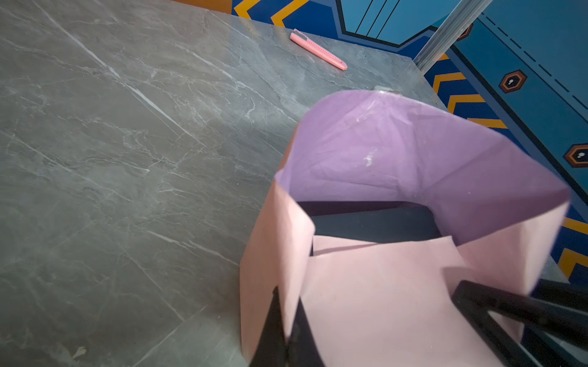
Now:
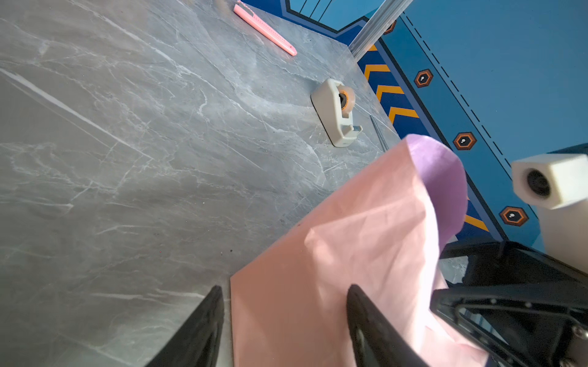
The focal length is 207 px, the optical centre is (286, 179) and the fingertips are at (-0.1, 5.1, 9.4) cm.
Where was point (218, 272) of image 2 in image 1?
[239, 242]
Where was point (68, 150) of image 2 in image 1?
[154, 135]
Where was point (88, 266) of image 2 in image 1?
[149, 212]
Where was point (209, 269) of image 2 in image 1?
[232, 237]
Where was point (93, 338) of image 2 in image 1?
[142, 261]
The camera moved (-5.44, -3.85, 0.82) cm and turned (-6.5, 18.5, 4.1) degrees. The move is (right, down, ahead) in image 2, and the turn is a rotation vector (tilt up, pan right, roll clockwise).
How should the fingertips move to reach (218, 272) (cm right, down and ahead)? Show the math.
In image 1: (239, 242)
Lens distortion: small
Without the rotation = (239, 242) rotated by (6.5, -18.5, -4.1) degrees = (168, 230)
Parallax in x = 168 - 218 = -50 px
Pixels from centre = 168 - 286 = -118 px
Depth = (focal length * move right - pixels from centre * move ahead) / parallax = (207 * (-5.44) - (-118) * 0.82) / (-50) = (-1126.08 - (-96.76)) / (-50) = -1029.32 / (-50) = 20.6 cm
Right of the camera: about -6.8 cm
Down from the camera: about 8.7 cm
From the fingertips = (right, down, depth) - fingertips = (-6.8, 8.7, 20.6) - (-0.1, 5.1, 9.4) = (-6.7, 3.6, 11.2) cm
If I closed now, would that point be between the fingertips? no
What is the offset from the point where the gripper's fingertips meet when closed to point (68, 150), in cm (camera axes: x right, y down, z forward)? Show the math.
In image 1: (154, 135)
Lens distortion: small
Without the rotation = (154, 135) rotated by (6.5, -18.5, -4.1) degrees = (16, 106)
Parallax in x = 16 - 68 = -52 px
Pixels from centre = 16 - 286 = -270 px
Depth = (focal length * move right - pixels from centre * move ahead) / parallax = (207 * (-5.44) - (-270) * 0.82) / (-52) = (-1126.08 - (-221.4)) / (-52) = -904.68 / (-52) = 17.4 cm
Right of the camera: about -18.4 cm
Down from the camera: about -2.3 cm
From the fingertips = (right, down, depth) - fingertips = (-18.4, -2.3, 17.4) - (-0.1, 5.1, 9.4) = (-18.3, -7.4, 8.0) cm
If I closed now, would that point be between the fingertips? no
